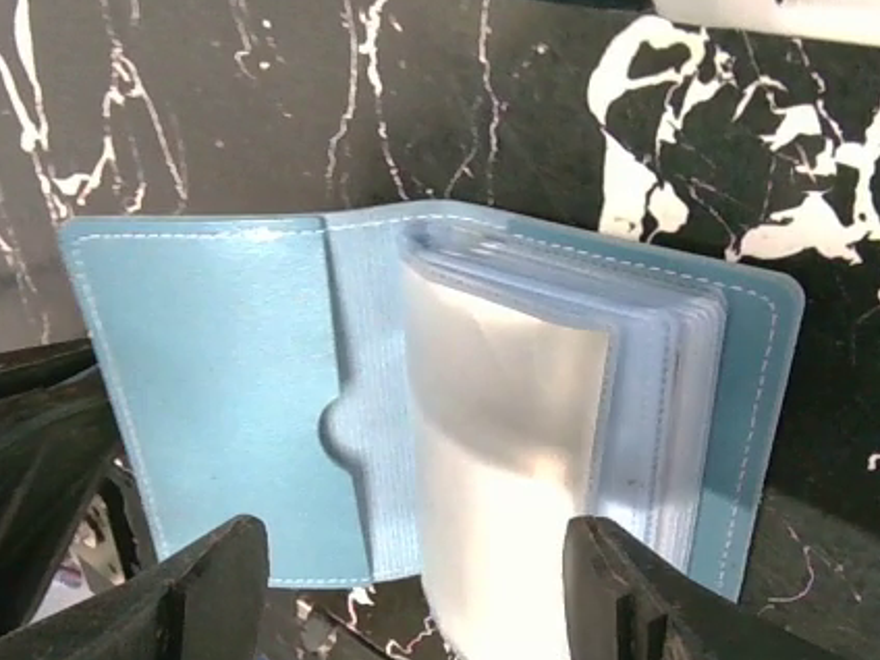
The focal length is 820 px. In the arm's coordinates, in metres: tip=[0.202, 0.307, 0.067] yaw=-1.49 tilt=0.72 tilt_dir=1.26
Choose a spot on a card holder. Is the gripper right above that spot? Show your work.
Card holder: at (256, 341)
Spot straight below the gripper: (479, 476)
Gap right in the image ≈ -0.058 m
Gap up in the image ≈ 0.013 m
Image right, in the arm's axes = (cos(yaw), sin(yaw)) = (cos(-1.49), sin(-1.49)) = (0.081, -0.997)
Image up, in the arm's axes = (-sin(yaw), cos(yaw)) = (0.997, 0.081)
Move = gap right × image right + gap up × image up = -0.058 × (0.081, -0.997) + 0.013 × (0.997, 0.081) = (0.008, 0.059) m
Target = tip + move = (0.202, 0.307) + (0.008, 0.059) = (0.210, 0.366) m
Length of the move = √(0.008² + 0.059²) = 0.060 m
Lined up (within 0.02 m)? 0.060 ≥ 0.02, so no
